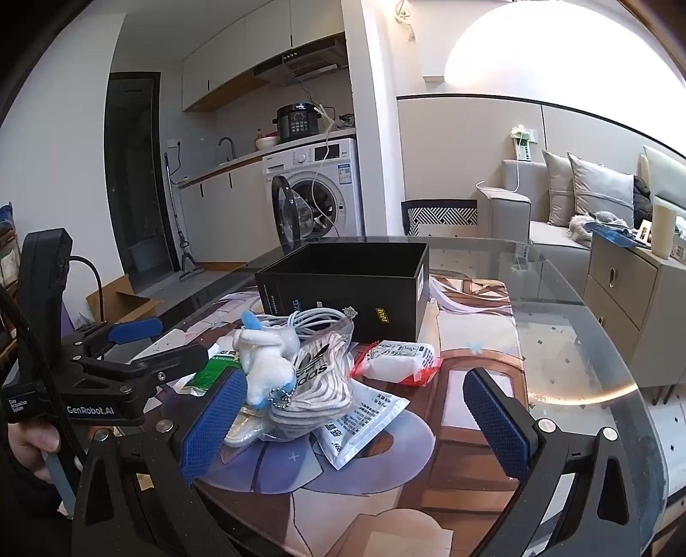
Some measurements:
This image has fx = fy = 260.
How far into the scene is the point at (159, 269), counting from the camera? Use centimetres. It's 229.0 cm away.
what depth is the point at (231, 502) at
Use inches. The point at (231, 502) sits about 4.5 in away.
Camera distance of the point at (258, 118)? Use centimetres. Depth: 185.6 cm.
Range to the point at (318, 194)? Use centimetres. About 139.8 cm.
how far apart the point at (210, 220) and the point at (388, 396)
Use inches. It's about 89.2 in.
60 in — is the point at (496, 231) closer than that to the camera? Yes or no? Yes
